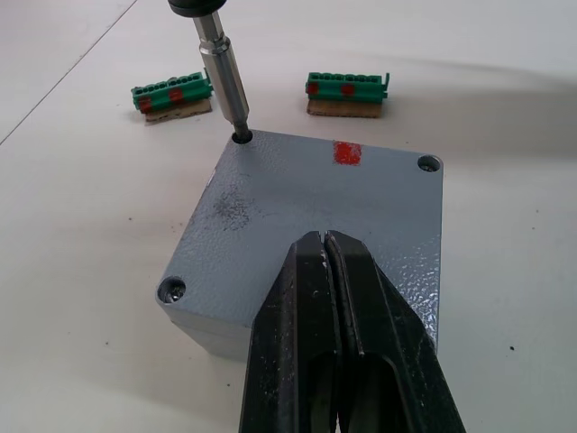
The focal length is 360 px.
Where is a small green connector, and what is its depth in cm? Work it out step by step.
Pixel: (323, 86)
Endpoints: (306, 87), (387, 88)
Size in the image = sqrt((387 - 306)^2 + (88 - 87)^2) = 81 px
True size: about 4.8 cm
Depth = focal length * true size / size in the image = 360 * 4.8 / 81 = 21.3 cm
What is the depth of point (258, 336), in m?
0.063
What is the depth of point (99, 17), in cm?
29.0
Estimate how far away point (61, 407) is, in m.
0.132
